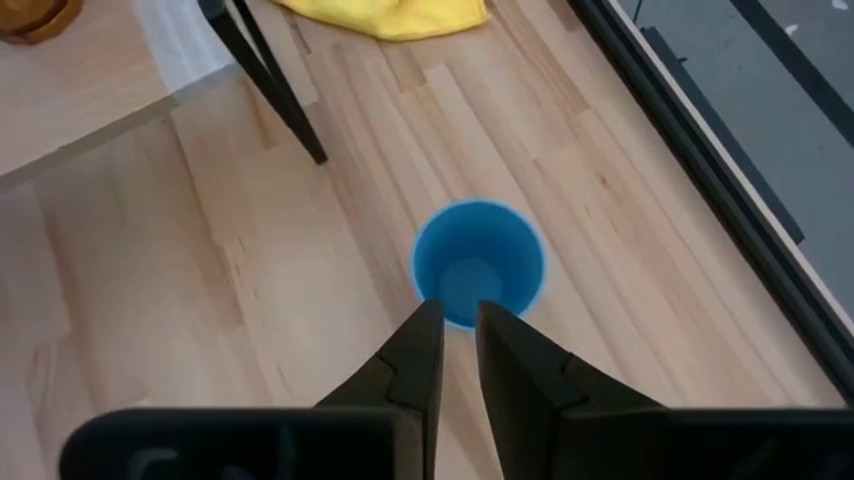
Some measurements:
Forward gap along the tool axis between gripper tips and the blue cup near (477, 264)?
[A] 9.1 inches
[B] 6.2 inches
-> [A] 9.1 inches
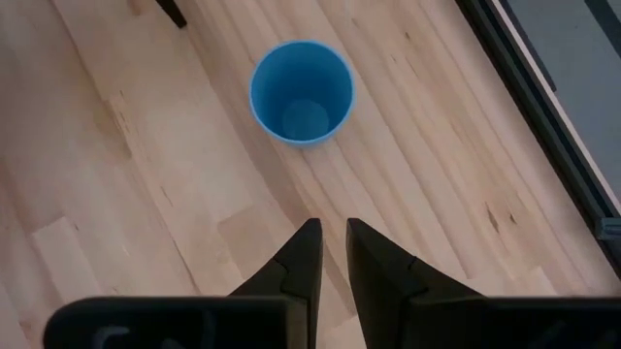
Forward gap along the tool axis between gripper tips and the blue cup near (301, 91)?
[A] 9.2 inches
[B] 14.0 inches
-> [A] 9.2 inches
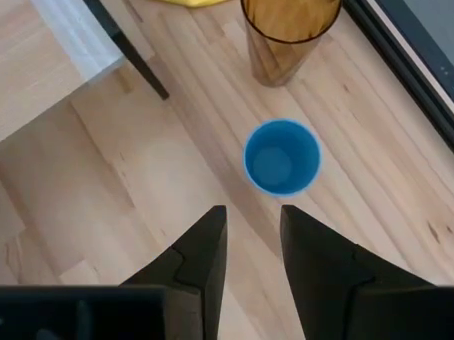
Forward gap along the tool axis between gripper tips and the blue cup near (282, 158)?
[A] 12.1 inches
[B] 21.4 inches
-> [A] 12.1 inches
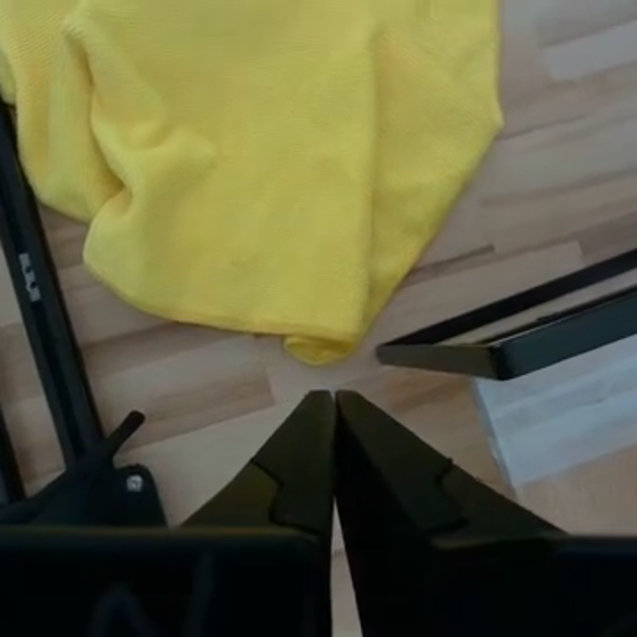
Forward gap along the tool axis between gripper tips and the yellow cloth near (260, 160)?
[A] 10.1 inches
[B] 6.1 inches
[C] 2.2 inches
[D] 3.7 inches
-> [A] 10.1 inches
